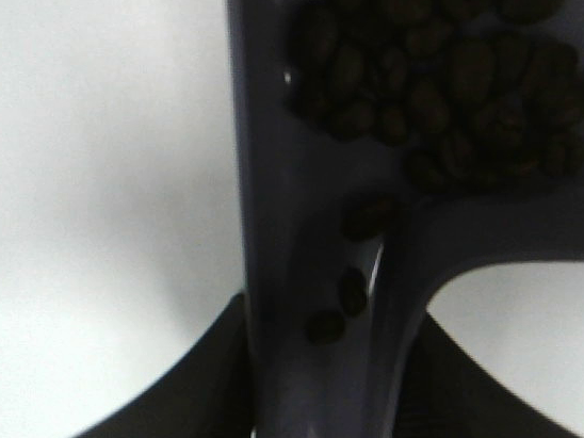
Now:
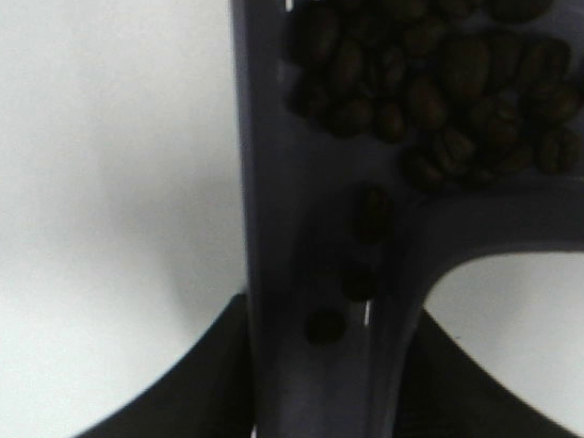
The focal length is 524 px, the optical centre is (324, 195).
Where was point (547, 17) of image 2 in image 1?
moved
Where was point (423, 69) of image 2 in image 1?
moved
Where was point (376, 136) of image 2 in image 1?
moved
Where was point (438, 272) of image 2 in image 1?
moved
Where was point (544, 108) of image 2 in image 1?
moved
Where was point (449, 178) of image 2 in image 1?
moved
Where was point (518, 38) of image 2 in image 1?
moved
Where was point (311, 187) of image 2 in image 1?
moved
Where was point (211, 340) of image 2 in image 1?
on the gripper
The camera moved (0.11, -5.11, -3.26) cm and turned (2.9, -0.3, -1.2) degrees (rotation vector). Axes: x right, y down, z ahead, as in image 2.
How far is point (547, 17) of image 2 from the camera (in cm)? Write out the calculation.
Match in image 1: it moved, so can't triangulate
Depth by eye ≈ 9.8 cm
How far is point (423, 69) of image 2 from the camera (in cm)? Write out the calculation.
Match in image 1: it moved, so can't triangulate
Depth by eye ≈ 10.1 cm
